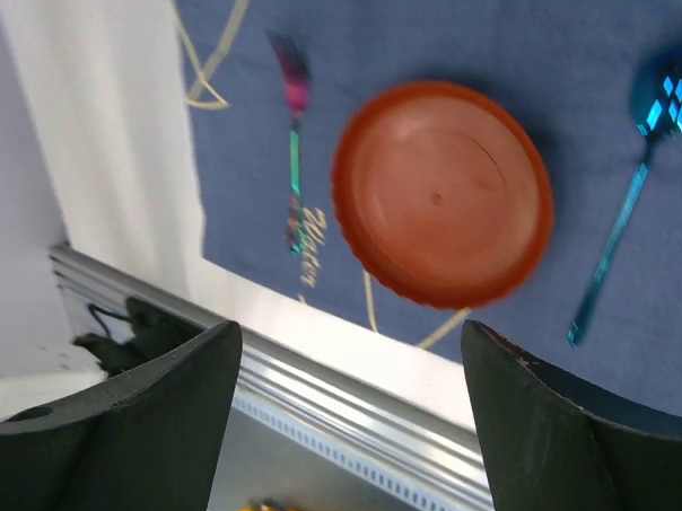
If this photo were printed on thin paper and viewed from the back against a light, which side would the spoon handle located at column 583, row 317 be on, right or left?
left
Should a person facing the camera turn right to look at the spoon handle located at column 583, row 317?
no
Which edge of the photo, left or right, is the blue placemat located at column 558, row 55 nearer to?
right
